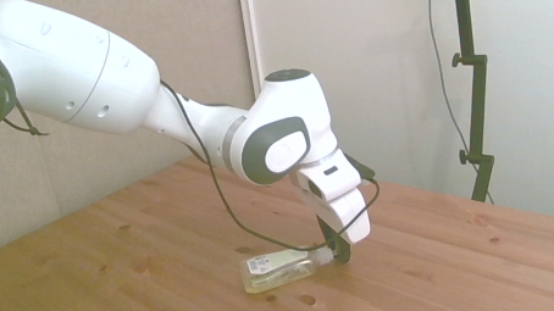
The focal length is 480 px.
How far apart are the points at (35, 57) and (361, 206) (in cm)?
46.1
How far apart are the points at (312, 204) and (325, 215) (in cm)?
4.0
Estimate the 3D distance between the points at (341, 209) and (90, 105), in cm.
36.9
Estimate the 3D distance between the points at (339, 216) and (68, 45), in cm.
41.9
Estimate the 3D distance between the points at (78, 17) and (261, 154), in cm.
27.2
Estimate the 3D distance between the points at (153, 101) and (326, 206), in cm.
33.3
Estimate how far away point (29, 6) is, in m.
0.45
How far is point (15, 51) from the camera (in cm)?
43.3
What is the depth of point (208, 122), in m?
0.70
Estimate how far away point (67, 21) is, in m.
0.47
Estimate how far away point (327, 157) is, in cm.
70.6
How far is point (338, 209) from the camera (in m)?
0.68
